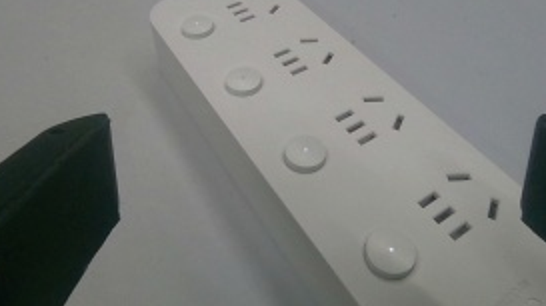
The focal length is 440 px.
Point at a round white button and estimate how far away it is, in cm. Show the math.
Location: (389, 249)
Edges: (365, 255), (415, 255)
Apparent size = 415 − 365 = 50 px
Physical size ≈ 1.4 cm
Depth = focal length × physical size ÷ apparent size = 440 × 1.4 ÷ 50 = 12.3 cm
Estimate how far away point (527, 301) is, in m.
0.111
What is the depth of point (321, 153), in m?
0.144
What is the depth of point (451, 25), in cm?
24.8
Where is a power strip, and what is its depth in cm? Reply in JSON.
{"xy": [387, 207], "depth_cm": 13.1}
